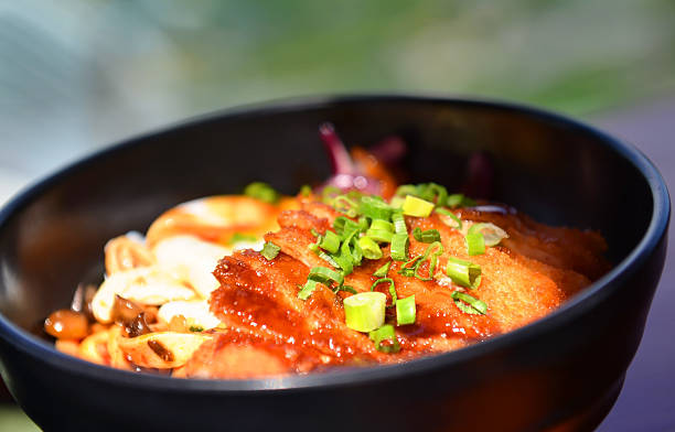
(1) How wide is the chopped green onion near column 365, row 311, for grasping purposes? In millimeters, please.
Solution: 11 mm.
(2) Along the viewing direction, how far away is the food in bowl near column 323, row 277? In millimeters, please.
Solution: 278 mm.
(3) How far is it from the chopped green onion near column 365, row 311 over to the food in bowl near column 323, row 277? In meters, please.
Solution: 0.019 m.
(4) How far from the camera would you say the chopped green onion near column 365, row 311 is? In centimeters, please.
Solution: 26.3 cm.
